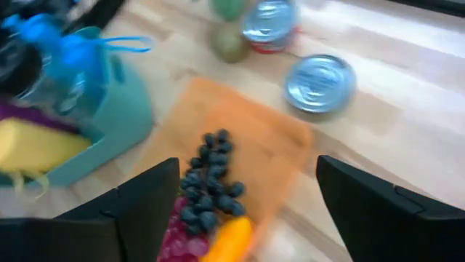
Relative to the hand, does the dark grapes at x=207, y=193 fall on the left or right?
left
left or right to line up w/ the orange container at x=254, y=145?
right
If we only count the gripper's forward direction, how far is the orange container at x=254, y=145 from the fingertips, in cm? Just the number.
21.3
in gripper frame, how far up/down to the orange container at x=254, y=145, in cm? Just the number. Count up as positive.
-8.5
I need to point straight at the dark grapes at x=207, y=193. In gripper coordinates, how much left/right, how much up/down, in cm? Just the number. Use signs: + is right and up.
-4.1, -12.5
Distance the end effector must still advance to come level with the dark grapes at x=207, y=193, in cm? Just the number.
15.7
